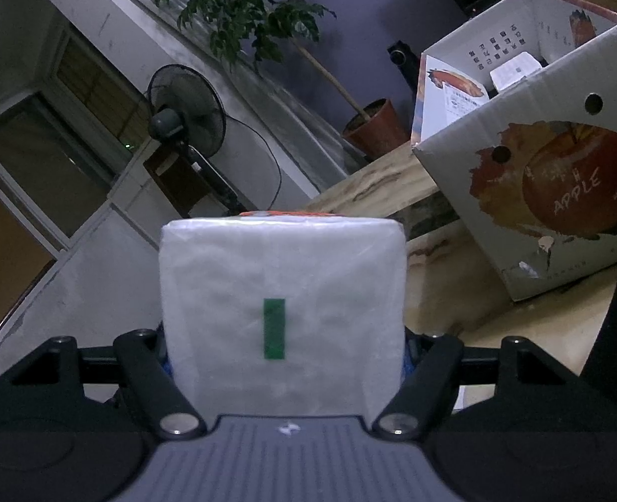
direct distance the green strip at pixel (275,328)–the spot at (471,215): 25.0 cm
d_depth(the spot at (544,114), the green strip at pixel (275,328)): 11.7 cm
the spot at (412,347) camera distance: 10.0 cm
the spot at (119,126)–the spot at (544,114) distance: 312.7 cm
the spot at (119,126) depth estimate: 265.6 cm
